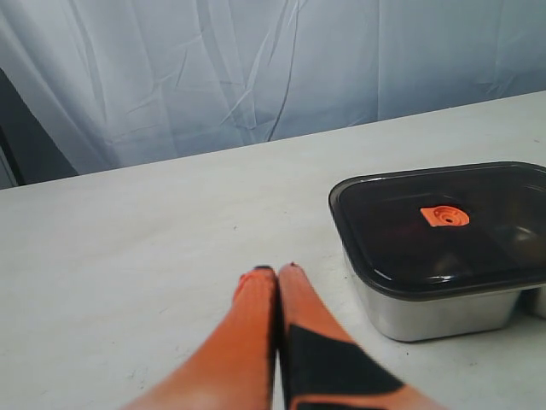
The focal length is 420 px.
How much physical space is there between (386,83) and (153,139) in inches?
17.79

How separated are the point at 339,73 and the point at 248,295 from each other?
0.737 meters

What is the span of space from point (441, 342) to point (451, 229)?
99 mm

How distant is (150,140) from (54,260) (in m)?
0.334

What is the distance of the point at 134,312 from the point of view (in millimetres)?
386

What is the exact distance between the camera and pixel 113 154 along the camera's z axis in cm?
75.9

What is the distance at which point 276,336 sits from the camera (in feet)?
0.336

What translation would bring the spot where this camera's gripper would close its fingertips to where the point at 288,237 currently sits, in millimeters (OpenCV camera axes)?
(17, 26, 345)

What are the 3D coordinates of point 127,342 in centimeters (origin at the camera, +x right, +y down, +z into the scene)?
(-12.1, 13.2, 35.6)

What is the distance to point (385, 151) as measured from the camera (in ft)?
2.078

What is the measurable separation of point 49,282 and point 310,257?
0.269 metres

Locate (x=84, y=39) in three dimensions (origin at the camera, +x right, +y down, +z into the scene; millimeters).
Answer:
(-292, -226, 659)

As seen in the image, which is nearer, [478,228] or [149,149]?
[478,228]

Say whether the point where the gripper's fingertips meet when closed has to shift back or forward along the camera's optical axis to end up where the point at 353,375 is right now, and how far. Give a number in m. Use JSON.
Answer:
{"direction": "back", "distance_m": 0.052}

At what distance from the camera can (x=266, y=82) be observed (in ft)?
2.502

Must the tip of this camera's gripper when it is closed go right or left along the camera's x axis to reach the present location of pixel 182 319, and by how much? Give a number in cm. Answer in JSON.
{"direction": "left", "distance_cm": 8.1}

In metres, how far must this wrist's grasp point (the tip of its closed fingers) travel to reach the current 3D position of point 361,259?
0.205

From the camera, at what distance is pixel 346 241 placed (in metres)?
0.334

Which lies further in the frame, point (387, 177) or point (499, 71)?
point (499, 71)

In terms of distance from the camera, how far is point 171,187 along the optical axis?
0.590 m

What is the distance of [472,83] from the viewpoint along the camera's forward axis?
854 mm

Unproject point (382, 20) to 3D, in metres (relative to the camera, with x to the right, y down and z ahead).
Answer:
(0.197, -0.294, 0.754)

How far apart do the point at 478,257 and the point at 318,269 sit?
0.475ft

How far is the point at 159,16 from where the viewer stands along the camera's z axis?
2.202 ft

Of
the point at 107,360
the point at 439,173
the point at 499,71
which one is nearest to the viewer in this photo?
the point at 107,360

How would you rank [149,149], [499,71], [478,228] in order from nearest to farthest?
[478,228] → [149,149] → [499,71]

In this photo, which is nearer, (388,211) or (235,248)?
(388,211)
